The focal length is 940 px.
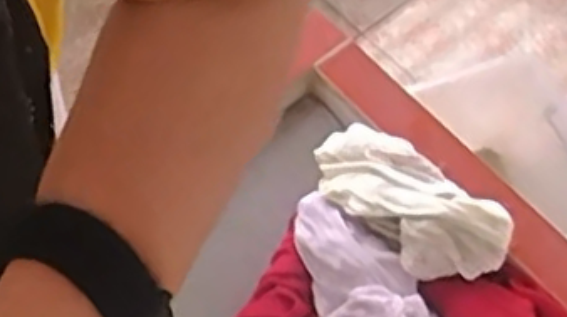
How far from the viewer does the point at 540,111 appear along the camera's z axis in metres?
1.285

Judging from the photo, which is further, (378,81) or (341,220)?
(378,81)

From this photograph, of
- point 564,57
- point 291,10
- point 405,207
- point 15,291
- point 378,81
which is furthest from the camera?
point 564,57

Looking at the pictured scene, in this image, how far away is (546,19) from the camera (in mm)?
1503

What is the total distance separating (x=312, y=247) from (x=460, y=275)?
8.6 centimetres

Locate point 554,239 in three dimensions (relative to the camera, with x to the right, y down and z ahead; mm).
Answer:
(162, 49, 575)

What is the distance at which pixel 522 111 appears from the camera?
131.2 centimetres

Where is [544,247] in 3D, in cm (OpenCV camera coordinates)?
(15.6, 5.3, 57.1)

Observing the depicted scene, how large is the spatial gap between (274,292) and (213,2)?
0.912 feet

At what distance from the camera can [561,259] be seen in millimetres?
570

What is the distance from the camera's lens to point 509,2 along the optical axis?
4.985 feet

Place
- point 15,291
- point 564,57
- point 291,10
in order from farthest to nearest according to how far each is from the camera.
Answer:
point 564,57 > point 291,10 > point 15,291

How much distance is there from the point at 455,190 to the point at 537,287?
79mm

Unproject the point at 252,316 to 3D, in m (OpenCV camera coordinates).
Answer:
(-0.018, 0.094, 0.558)

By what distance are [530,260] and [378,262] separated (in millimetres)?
97

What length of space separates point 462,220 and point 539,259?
0.069 metres

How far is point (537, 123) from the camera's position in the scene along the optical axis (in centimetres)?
128.8

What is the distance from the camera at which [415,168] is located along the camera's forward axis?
0.553m

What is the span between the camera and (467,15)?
153.4 cm

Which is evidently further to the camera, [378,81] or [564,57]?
[564,57]

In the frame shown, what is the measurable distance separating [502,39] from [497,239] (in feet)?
3.359

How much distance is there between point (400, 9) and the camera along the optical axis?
58.73 inches

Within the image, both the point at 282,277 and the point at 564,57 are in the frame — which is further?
the point at 564,57
